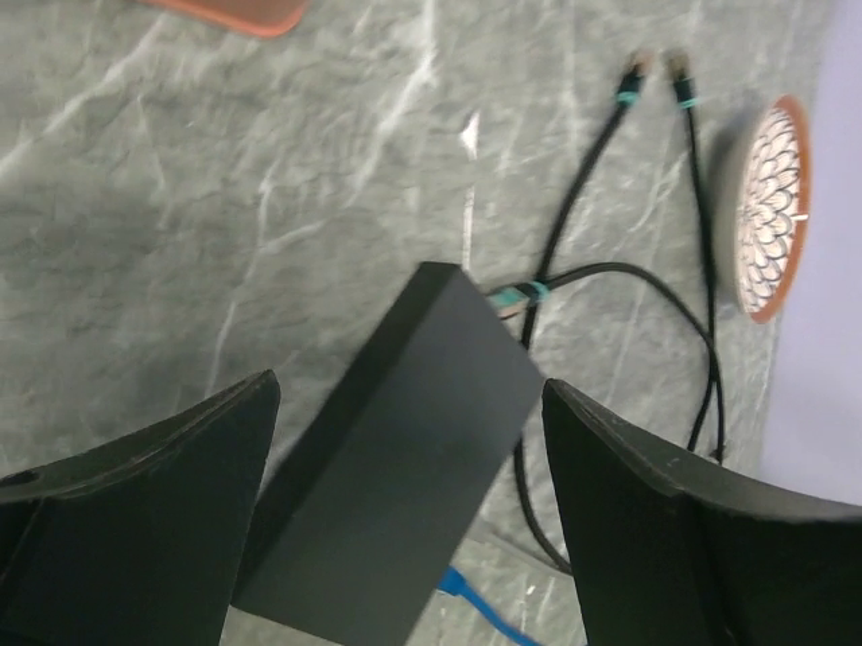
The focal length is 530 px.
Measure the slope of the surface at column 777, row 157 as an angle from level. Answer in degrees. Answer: 27
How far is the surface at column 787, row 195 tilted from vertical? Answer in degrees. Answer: 55
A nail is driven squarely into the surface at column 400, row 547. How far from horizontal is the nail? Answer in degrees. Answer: 90
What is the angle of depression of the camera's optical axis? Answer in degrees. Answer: 47
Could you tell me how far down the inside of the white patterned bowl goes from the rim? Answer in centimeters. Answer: 3.0
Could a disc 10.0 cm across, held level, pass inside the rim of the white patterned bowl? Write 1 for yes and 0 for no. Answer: 1
